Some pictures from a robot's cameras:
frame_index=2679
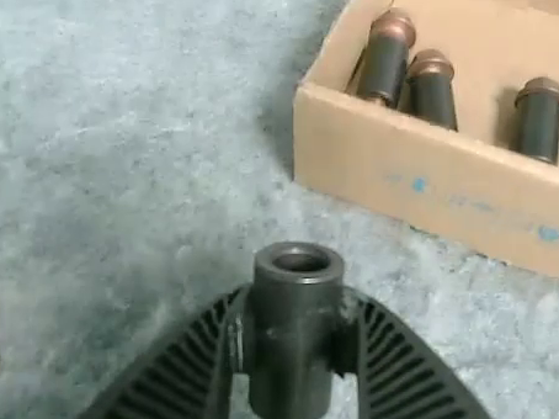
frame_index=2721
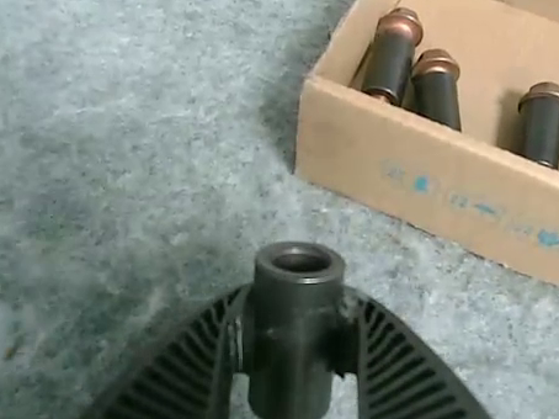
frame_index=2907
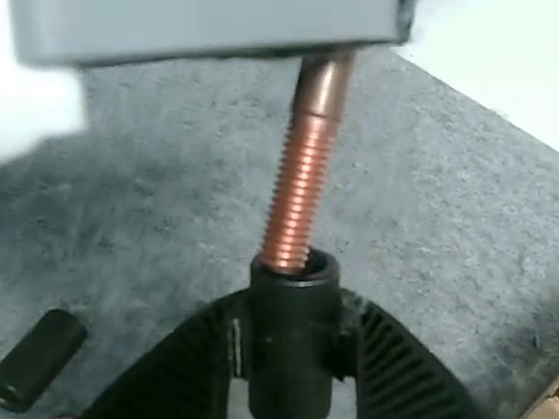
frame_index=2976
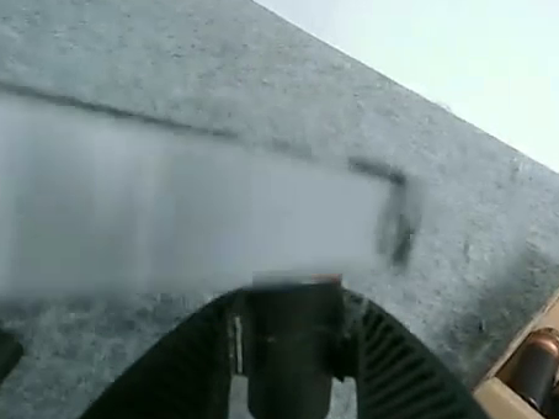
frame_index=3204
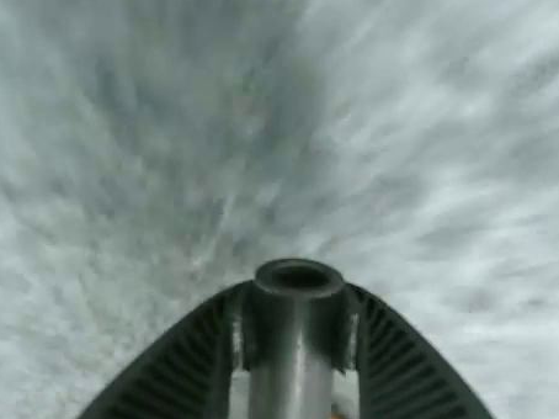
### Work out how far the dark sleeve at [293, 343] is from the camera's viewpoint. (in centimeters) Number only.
11.4

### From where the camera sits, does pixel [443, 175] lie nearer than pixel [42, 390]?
Yes.

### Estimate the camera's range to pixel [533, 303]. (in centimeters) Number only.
14.7

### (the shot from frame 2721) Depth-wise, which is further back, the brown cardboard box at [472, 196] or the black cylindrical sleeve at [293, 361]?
brown cardboard box

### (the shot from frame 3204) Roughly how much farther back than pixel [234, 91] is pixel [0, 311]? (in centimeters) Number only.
3.0

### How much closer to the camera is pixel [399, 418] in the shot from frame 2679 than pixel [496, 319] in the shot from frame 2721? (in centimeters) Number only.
9.6

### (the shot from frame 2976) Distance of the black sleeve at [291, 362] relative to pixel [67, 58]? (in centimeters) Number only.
33.5

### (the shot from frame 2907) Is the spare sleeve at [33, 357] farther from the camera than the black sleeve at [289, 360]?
Yes.

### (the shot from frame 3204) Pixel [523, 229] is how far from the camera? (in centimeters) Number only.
14.1

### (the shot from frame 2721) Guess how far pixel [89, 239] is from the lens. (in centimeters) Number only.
19.5

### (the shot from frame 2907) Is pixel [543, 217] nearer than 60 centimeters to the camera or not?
Yes.

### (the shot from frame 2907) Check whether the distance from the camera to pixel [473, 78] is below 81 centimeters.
Yes.

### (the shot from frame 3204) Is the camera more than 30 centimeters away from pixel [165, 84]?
No.

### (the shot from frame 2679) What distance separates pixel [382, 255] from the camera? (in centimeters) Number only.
19.7

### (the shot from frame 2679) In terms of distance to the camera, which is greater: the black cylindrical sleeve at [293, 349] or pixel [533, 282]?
pixel [533, 282]

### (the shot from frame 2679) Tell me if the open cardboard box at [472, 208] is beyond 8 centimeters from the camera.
Yes.

